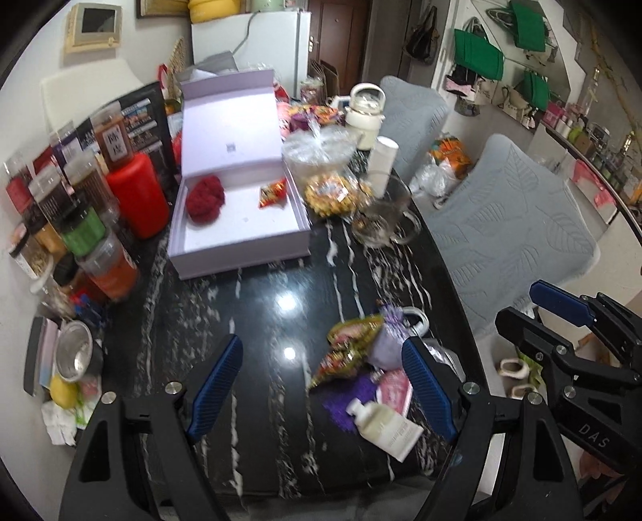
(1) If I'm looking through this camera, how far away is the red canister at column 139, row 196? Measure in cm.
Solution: 33.6 cm
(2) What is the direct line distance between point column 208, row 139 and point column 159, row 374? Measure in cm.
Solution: 46.4 cm
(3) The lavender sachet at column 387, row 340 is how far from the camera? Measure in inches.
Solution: 11.0 in
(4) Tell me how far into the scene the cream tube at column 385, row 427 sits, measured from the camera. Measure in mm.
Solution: 243 mm
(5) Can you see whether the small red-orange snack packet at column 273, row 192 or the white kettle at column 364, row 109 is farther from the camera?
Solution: The white kettle
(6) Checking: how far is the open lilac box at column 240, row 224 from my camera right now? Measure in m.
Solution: 0.433 m
